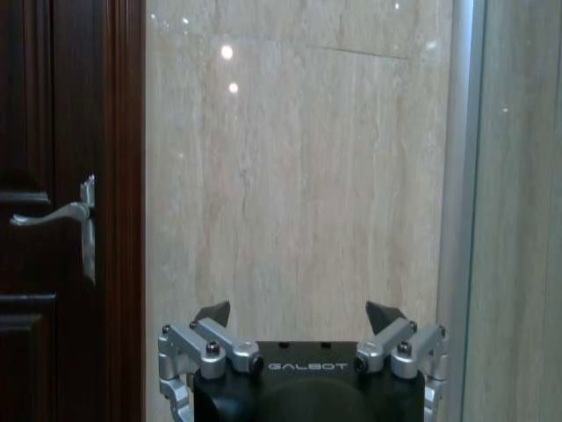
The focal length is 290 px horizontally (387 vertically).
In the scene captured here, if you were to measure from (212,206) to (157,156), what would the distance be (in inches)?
4.04

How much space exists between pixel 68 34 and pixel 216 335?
0.587 meters

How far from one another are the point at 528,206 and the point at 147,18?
28.52 inches

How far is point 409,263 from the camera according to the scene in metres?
0.520

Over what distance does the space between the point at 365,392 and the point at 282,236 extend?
37.0cm

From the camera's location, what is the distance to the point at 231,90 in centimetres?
45.8

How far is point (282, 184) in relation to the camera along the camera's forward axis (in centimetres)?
47.8

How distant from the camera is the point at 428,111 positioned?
0.510 meters

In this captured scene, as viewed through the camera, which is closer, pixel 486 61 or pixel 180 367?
pixel 180 367

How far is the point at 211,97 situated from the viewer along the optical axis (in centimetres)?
45.4

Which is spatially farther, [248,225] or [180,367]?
[248,225]

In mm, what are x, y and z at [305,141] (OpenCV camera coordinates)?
(36, -91, 479)

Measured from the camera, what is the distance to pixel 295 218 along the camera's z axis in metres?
0.484

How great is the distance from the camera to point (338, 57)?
0.480m

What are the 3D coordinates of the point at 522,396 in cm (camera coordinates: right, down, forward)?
(48.3, 27.7, 57.2)

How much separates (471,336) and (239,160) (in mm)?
497

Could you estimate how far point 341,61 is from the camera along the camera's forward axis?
48.1cm

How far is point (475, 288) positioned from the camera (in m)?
0.523

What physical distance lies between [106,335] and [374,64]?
54.7cm

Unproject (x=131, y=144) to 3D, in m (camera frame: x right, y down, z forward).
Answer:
(-0.227, -0.077, 0.421)

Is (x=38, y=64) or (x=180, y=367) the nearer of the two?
(x=180, y=367)
